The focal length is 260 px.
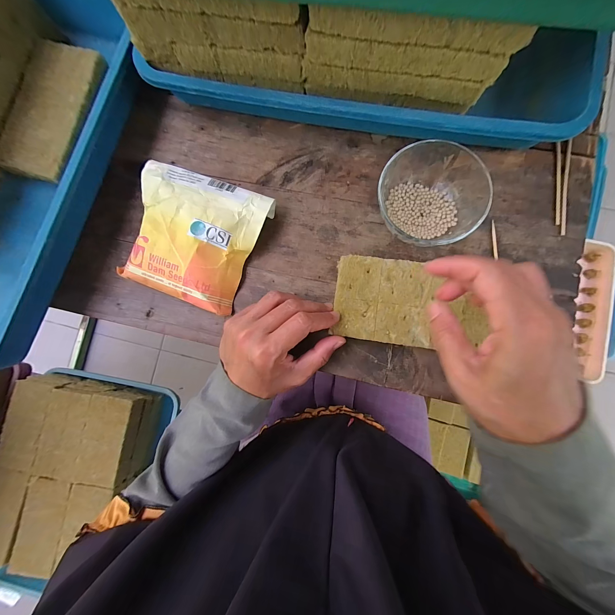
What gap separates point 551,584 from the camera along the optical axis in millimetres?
189

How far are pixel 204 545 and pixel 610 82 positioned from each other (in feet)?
6.03

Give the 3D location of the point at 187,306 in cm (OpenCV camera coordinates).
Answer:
(-12.4, -0.1, 27.0)

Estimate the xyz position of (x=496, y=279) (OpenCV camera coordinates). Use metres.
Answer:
(0.107, -0.016, 0.149)

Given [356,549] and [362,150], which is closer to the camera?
[356,549]

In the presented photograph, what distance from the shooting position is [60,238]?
248mm

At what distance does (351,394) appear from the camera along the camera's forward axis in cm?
42.2

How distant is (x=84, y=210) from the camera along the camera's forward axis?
0.27 meters

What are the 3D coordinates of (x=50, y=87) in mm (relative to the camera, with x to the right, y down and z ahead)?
(-275, -236, 281)

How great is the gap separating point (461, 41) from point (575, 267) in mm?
217

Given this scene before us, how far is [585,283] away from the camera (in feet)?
2.53

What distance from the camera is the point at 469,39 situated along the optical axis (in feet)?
0.59

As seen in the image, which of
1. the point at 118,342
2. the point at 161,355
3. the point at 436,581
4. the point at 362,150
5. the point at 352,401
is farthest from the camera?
the point at 118,342

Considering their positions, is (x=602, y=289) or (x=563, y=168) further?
(x=602, y=289)

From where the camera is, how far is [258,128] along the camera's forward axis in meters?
0.29

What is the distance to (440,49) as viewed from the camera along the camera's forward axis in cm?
19.0

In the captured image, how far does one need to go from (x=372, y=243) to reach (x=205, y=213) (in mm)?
164

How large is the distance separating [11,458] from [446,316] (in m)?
0.75

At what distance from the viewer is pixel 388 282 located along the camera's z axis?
236 mm

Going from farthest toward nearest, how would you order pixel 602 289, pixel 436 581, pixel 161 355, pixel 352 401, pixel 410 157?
pixel 161 355 → pixel 602 289 → pixel 352 401 → pixel 410 157 → pixel 436 581

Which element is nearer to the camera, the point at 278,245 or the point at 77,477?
the point at 278,245

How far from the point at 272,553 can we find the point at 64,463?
1.673 feet

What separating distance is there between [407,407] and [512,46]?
0.39 metres
